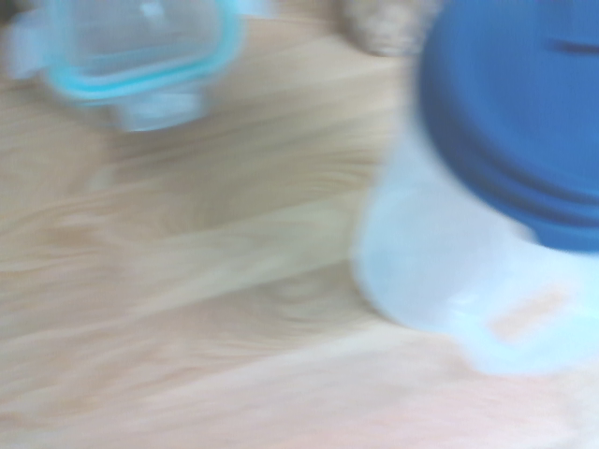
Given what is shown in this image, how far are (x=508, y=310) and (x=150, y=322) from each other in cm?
24.0

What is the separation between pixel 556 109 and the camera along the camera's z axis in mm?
193

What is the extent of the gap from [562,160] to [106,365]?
29.1 centimetres

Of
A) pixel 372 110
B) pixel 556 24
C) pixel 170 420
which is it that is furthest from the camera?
pixel 372 110

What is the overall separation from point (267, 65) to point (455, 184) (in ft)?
0.942

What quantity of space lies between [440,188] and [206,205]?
0.207m

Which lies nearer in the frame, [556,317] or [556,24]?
[556,24]

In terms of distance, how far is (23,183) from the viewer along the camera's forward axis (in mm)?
403

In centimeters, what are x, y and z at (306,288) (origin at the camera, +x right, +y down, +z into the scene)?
(0.4, 4.7, 38.6)

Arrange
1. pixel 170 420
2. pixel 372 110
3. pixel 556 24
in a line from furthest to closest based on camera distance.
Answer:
pixel 372 110 → pixel 170 420 → pixel 556 24

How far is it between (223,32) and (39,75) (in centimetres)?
15.8

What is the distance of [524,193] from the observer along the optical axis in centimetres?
18.8

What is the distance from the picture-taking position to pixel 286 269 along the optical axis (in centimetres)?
39.1

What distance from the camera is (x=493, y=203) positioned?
0.198 m

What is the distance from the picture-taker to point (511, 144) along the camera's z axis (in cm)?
18.6

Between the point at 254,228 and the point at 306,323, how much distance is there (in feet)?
0.251

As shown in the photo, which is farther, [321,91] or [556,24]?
[321,91]

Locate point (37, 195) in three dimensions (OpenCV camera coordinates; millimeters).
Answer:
(-183, -17, 400)

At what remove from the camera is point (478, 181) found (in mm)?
196

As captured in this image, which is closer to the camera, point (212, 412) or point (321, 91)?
point (212, 412)

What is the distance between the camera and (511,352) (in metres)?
0.378

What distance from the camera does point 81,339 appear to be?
0.363 meters

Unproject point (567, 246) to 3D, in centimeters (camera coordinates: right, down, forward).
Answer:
(9.2, 0.9, 19.7)
